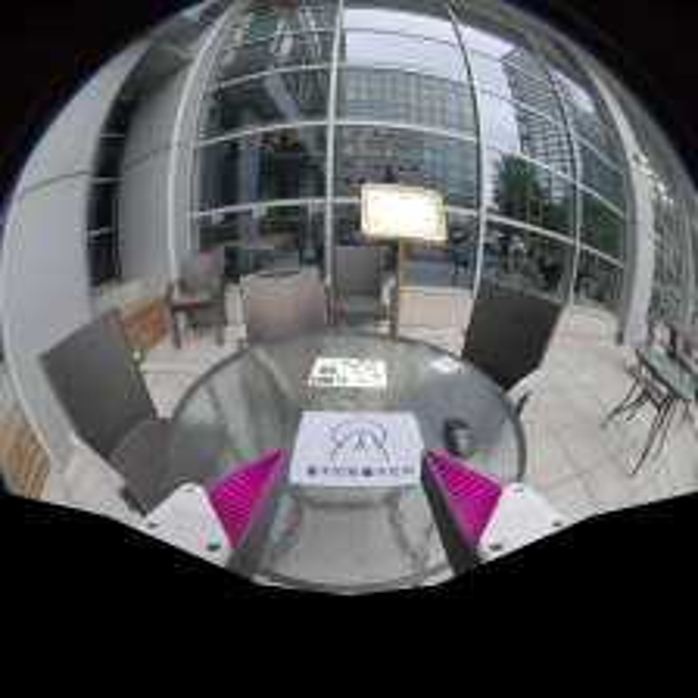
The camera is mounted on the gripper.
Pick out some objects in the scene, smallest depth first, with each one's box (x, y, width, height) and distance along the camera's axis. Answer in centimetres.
- black computer mouse: [446, 418, 28, 40]; 51.1 cm
- white printed box: [290, 411, 134, 75]; 53.3 cm
- small outdoor table: [171, 330, 356, 262]; 64.8 cm
- menu stand: [361, 184, 85, 149]; 123.2 cm
- brown wicker chair: [461, 280, 103, 131]; 125.1 cm
- brown wicker chair: [240, 268, 87, 81]; 158.4 cm
- wooden bench: [122, 296, 49, 56]; 244.6 cm
- brown wicker chair: [165, 246, 62, 103]; 281.0 cm
- brown wicker chair: [327, 246, 63, 78]; 281.7 cm

